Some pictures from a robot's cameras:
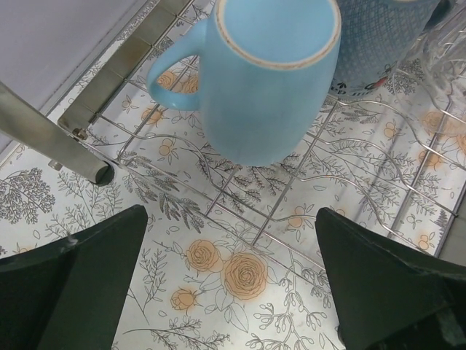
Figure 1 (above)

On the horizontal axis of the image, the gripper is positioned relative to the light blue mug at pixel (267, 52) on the left.
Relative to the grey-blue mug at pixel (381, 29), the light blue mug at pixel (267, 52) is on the left in the image.
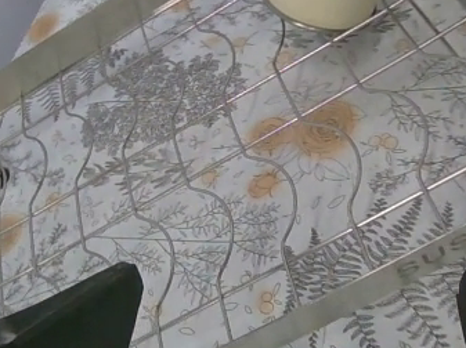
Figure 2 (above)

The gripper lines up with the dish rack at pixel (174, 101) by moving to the left.
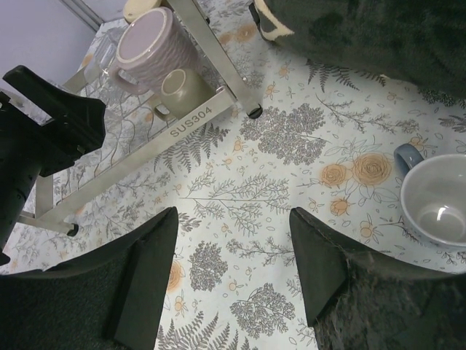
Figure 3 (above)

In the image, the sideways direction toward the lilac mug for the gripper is left.
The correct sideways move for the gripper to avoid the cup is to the right.
